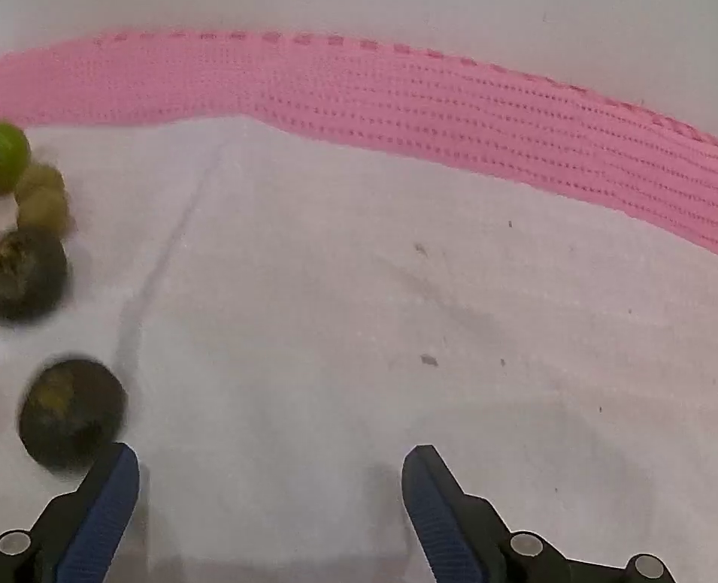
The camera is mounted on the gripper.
Pixel (138, 56) has a depth from the camera of 299 millimeters.
Pixel (380, 36) and pixel (444, 406) sit about 309 millimeters from each other.
Comparing how far pixel (380, 36) and pixel (444, 406) are from the camera, the farther is pixel (380, 36).
The camera's distance to pixel (486, 9) comes out to 316 millimeters.
